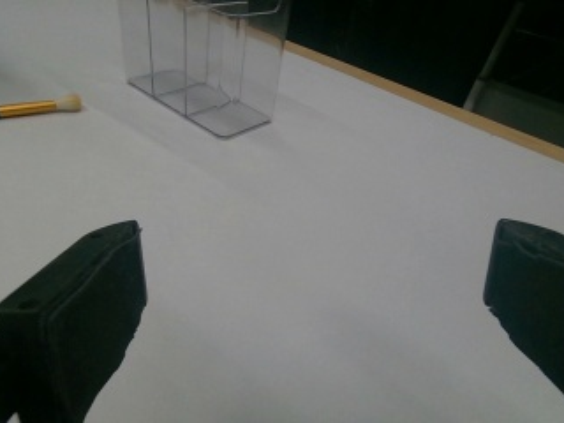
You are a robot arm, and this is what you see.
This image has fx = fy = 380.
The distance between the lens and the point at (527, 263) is 0.08 meters.
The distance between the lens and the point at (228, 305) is 0.17 meters.
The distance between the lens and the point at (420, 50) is 1.57 meters.
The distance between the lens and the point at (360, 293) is 0.19 meters.
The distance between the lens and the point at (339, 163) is 0.29 meters.
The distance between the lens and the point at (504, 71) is 1.46 meters.
